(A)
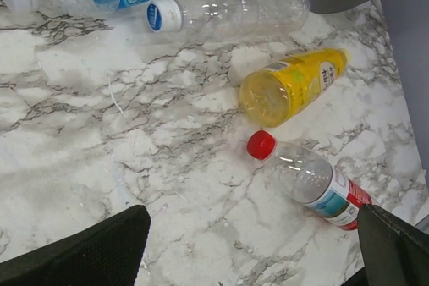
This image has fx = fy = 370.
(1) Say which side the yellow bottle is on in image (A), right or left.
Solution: right
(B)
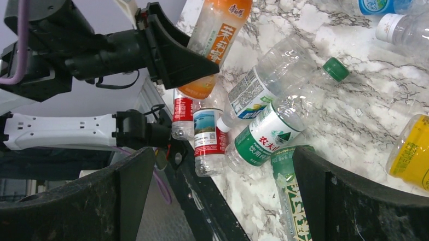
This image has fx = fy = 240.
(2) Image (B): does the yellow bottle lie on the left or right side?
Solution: right
